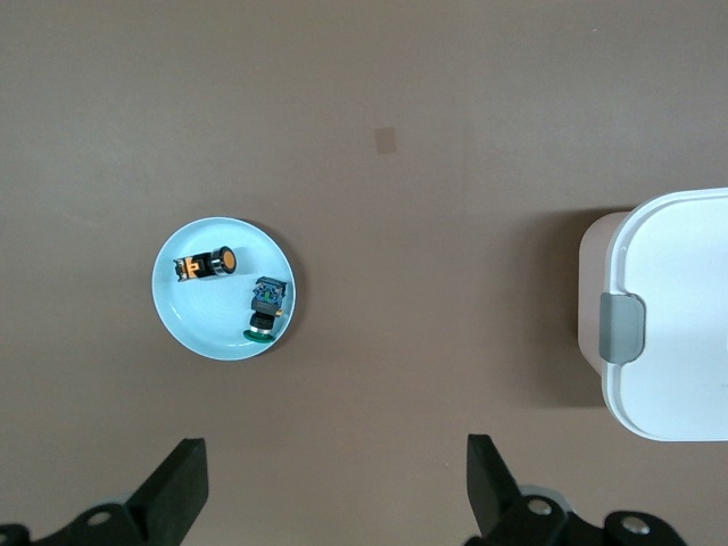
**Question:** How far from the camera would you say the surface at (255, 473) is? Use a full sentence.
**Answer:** The distance from the camera to the surface at (255, 473) is 612 millimetres.

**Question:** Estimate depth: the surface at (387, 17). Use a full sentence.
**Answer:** Relative to the camera, the surface at (387, 17) sits at a depth of 498 millimetres.

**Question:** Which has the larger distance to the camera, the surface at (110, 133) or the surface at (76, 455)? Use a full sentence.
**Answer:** In this photo, of the surface at (110, 133) and the surface at (76, 455), the more distant one is the surface at (76, 455).

